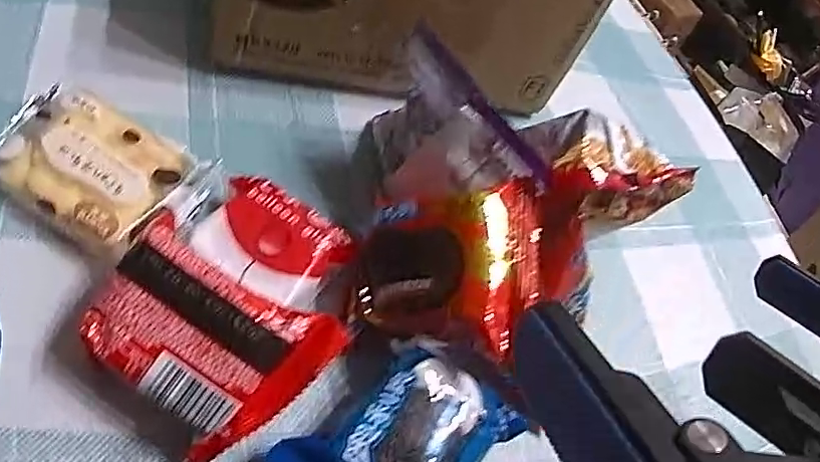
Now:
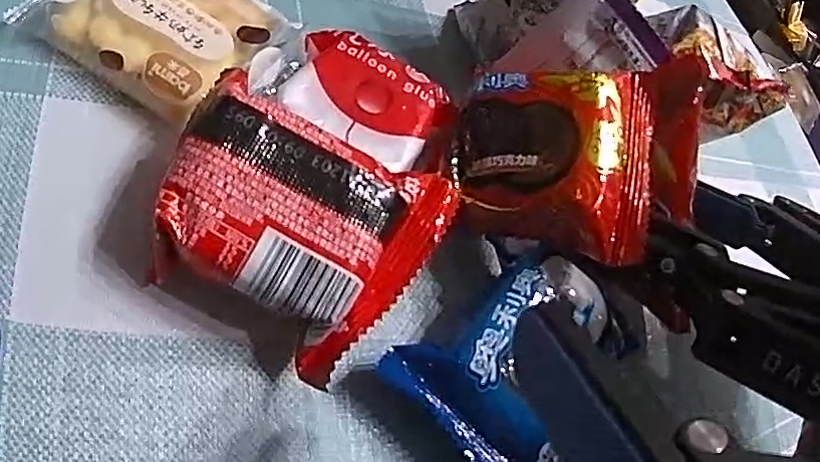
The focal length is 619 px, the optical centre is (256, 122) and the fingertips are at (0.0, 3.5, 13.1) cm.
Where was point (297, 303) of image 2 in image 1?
[180, 412]
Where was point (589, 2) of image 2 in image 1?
[469, 125]
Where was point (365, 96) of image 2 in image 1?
[266, 239]
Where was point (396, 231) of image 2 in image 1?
[278, 363]
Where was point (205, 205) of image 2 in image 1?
[116, 328]
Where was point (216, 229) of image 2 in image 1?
[123, 348]
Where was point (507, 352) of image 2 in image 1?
[379, 443]
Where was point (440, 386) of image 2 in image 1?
out of view
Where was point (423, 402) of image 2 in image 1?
out of view
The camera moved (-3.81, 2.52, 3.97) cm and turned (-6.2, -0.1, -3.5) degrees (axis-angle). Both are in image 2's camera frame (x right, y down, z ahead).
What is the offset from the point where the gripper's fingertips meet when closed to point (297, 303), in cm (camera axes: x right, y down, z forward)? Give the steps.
In image 1: (180, 412)
Lens distortion: too large to triangulate
Depth by eye: about 15.8 cm
Right of the camera: about 1.1 cm
Down from the camera: about 4.8 cm
From the fingertips = (right, down, depth) - fingertips = (1.1, 4.8, 15.8) - (0.0, 3.5, 13.1) = (1.1, 1.3, 2.7) cm
Is that point where the fingertips would close? no
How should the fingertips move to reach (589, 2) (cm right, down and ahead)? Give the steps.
In image 1: (469, 125)
Lens distortion: too large to triangulate
Depth by eye: about 20.8 cm
Right of the camera: about 12.7 cm
Down from the camera: about -4.6 cm
From the fingertips = (right, down, depth) - fingertips = (12.7, -4.6, 20.8) - (0.0, 3.5, 13.1) = (12.7, -8.1, 7.7) cm
Is that point where the fingertips would close? no
